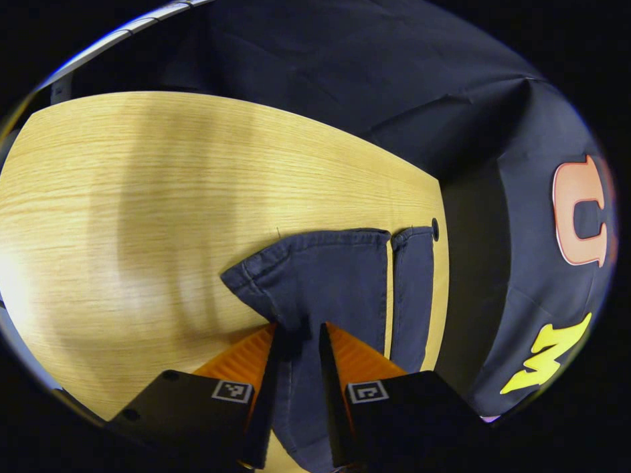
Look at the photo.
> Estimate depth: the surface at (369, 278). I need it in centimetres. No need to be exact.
21
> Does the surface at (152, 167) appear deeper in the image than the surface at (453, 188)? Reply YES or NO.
NO.
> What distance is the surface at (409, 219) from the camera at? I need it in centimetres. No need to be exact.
32
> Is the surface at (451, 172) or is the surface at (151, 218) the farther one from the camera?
surface at (451, 172)
